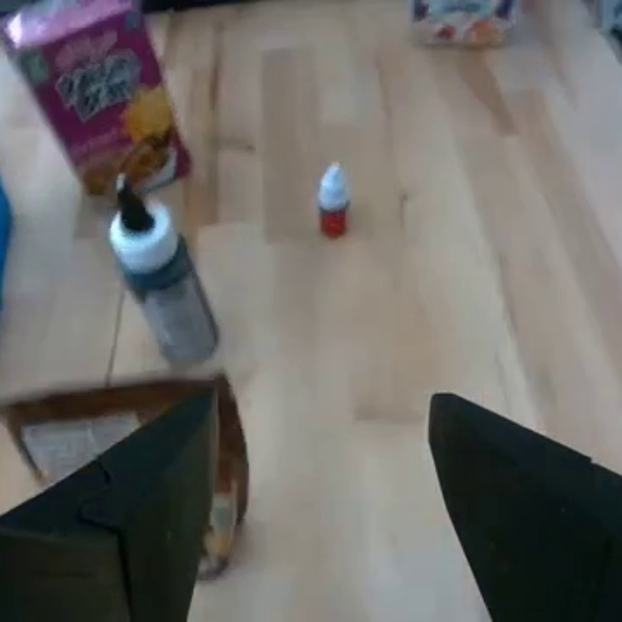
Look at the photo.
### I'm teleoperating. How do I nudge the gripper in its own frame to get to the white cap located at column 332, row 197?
In the end effector's own frame, reaching the white cap located at column 332, row 197 takes a move of 2.3 cm to the right, 0.9 cm up and 23.3 cm forward.

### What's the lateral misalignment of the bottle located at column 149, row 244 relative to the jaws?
The left-right offset of the bottle located at column 149, row 244 with respect to the end effector is 6.4 cm to the left.

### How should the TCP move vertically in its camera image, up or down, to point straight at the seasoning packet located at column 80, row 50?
For the fingers to point right at the seasoning packet located at column 80, row 50, the wrist-cam view says move up.

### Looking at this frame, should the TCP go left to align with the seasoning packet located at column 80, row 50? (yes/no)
yes

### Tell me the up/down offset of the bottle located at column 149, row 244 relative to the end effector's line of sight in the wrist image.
Viewed through the wrist-mounted camera, the bottle located at column 149, row 244 is displaced vertically from the gripper's boresight by 0.3 cm up.

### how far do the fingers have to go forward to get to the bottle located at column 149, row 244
Along the tool axis, the bottle located at column 149, row 244 sits beyond the tool tip by 13.7 cm.

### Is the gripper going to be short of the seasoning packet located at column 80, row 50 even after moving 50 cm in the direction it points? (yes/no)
no

